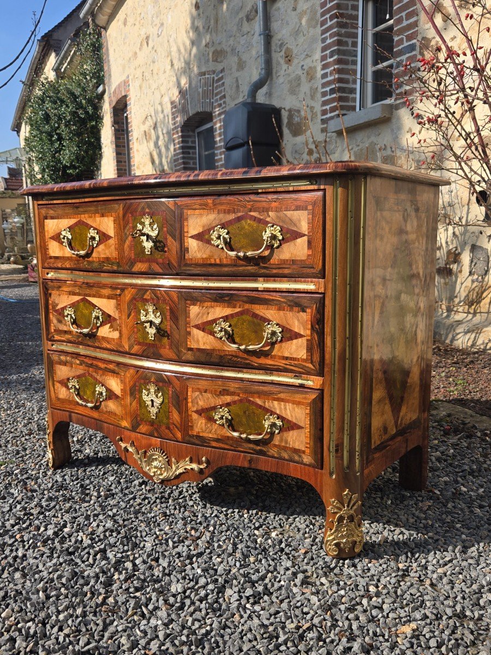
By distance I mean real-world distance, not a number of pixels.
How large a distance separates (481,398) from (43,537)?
2581mm

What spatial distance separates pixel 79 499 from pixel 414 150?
11.6 ft

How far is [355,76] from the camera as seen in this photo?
5.12 meters

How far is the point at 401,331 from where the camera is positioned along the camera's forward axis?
2.13 meters

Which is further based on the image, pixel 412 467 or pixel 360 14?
pixel 360 14

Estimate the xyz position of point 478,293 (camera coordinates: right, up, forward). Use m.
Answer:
(1.73, 0.25, 4.05)

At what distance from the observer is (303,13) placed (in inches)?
213

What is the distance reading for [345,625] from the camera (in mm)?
1606

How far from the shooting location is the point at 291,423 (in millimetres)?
1945

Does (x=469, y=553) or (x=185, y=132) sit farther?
(x=185, y=132)

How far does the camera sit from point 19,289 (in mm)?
11047

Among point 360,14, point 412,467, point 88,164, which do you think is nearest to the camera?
point 412,467

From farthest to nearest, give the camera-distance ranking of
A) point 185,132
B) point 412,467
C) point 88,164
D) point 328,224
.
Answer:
point 88,164
point 185,132
point 412,467
point 328,224

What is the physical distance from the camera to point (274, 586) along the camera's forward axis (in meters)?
1.79

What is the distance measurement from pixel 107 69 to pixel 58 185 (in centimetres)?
1041

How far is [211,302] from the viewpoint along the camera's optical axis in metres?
2.04

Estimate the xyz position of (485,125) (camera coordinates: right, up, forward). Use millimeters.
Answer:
(1601, 1350, 3646)

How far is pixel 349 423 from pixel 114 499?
118 centimetres

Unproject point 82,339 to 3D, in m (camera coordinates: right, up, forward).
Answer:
(-0.75, -0.06, 2.52)

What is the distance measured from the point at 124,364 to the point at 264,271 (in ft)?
2.62

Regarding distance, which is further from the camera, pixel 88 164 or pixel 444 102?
pixel 88 164

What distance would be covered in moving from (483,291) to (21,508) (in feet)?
11.0

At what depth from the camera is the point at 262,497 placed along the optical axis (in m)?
2.42
